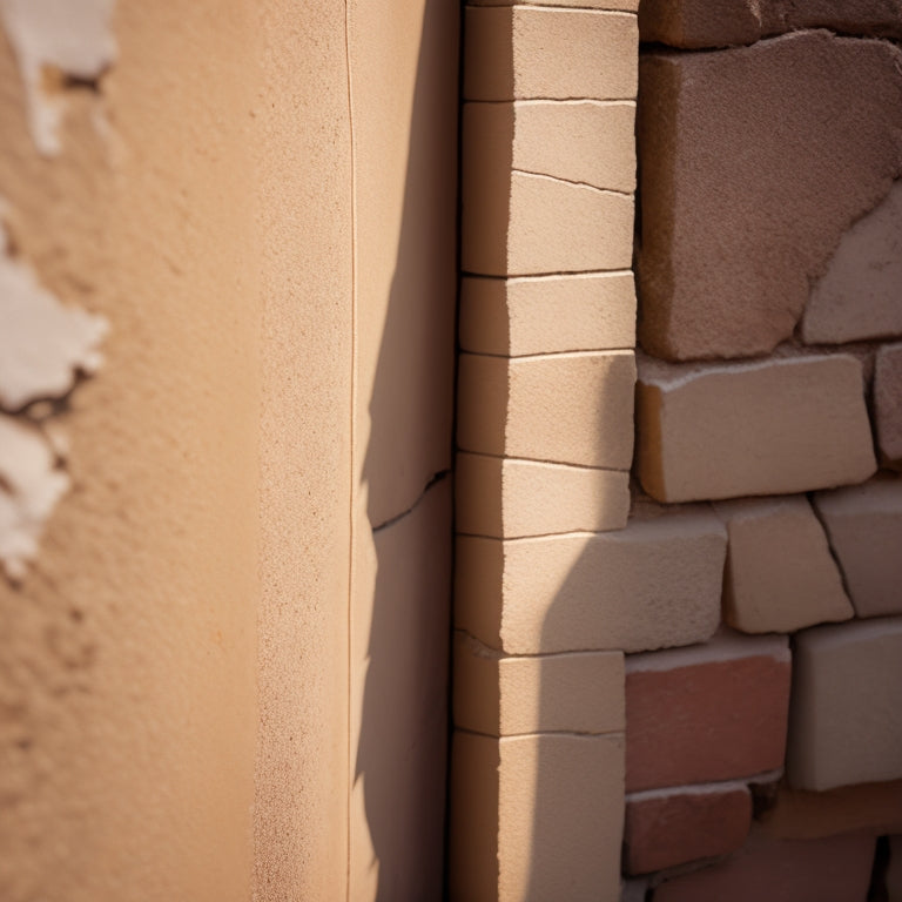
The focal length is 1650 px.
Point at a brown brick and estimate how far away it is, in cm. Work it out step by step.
Pixel: (752, 428)
Endpoints: (639, 435), (867, 421)
Span in the image = sqrt((867 - 639)^2 + (435 - 421)^2) = 228 px
Actual span ≈ 20.1 cm
Distance from the camera = focal length * actual span / span in the image = 1650 * 20.1 / 228 = 145.5 cm
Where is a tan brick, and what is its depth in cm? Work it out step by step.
Pixel: (596, 586)
Endpoints: (457, 600), (722, 572)
Span in the image = sqrt((722 - 457)^2 + (600 - 572)^2) = 266 px
Actual span ≈ 23.1 cm
Distance from the camera = focal length * actual span / span in the image = 1650 * 23.1 / 266 = 143.3 cm
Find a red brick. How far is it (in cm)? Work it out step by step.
Pixel: (706, 712)
Endpoints: (626, 752), (789, 670)
Span in the image = sqrt((789 - 626)^2 + (752 - 670)^2) = 182 px
Actual span ≈ 16.5 cm
Distance from the camera = focal length * actual span / span in the image = 1650 * 16.5 / 182 = 149.6 cm
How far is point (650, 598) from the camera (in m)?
1.442
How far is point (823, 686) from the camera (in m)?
1.512
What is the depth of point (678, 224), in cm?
139.3
